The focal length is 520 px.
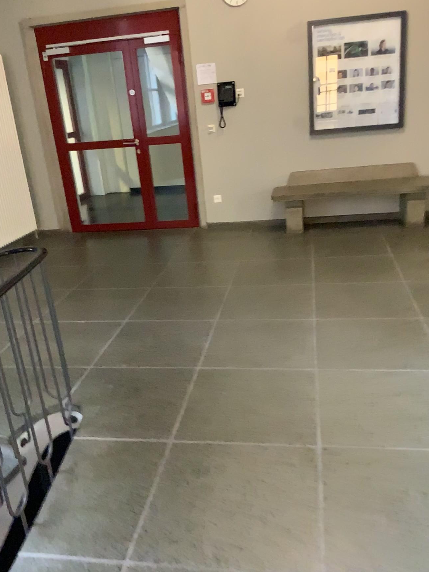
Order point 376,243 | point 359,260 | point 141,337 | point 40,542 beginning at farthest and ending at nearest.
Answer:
point 376,243 > point 359,260 > point 141,337 > point 40,542

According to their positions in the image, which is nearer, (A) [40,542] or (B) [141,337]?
(A) [40,542]

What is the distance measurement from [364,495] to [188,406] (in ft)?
3.34

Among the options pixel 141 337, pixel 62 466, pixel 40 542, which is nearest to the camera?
pixel 40 542

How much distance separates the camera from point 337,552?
1.85 meters

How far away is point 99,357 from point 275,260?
2030 mm

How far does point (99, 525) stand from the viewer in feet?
6.75

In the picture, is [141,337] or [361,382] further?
[141,337]

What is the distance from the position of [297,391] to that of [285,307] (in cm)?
109

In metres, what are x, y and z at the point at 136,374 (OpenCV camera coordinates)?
(-0.46, 0.52, 3.12)

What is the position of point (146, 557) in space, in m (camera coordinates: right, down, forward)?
(-0.24, 0.97, 1.90)

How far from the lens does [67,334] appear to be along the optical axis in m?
3.70

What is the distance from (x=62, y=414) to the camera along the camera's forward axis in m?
2.37

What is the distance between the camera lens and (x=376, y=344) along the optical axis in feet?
10.4

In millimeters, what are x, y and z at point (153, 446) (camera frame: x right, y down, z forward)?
(-284, 752, 2484)

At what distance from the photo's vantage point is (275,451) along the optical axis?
236cm

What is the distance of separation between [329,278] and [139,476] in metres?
2.47

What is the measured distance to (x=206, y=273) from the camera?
466cm

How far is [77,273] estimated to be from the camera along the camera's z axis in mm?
4962

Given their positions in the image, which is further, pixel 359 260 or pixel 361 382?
pixel 359 260

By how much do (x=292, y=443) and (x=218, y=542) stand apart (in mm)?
616

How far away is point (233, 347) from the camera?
10.9 ft

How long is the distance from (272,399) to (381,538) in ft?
3.16
